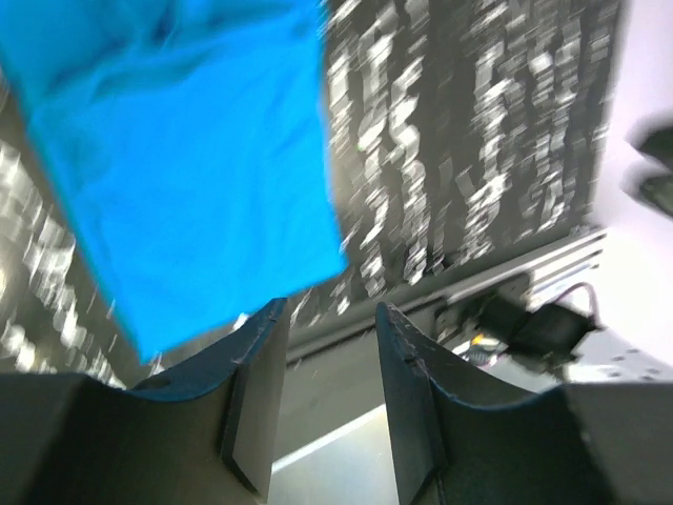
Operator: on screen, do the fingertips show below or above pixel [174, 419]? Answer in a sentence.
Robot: In the shot, the fingertips are above pixel [174, 419].
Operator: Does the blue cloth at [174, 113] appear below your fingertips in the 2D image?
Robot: No.
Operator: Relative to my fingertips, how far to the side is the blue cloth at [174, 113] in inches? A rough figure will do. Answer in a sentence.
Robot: With respect to the gripper tips, the lateral displacement of the blue cloth at [174, 113] is 4 in to the left.
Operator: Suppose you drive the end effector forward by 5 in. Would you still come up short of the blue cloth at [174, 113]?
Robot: Yes
